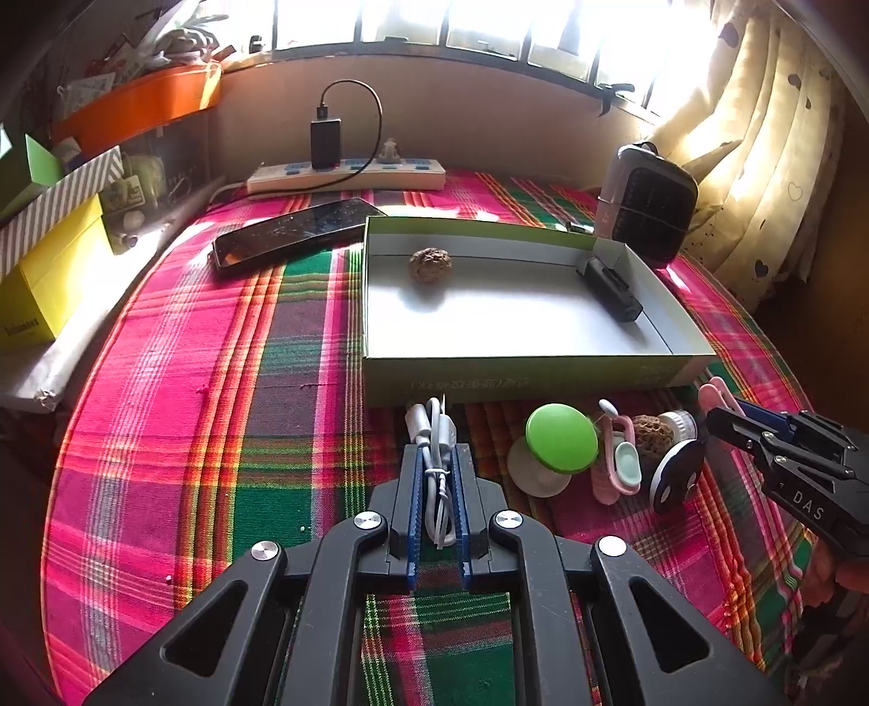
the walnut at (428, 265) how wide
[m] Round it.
0.03 m
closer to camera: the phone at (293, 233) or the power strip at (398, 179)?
The phone
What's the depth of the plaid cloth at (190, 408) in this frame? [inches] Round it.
6 in
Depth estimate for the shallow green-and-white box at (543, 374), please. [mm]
160 mm
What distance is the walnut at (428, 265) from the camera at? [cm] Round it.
22 cm
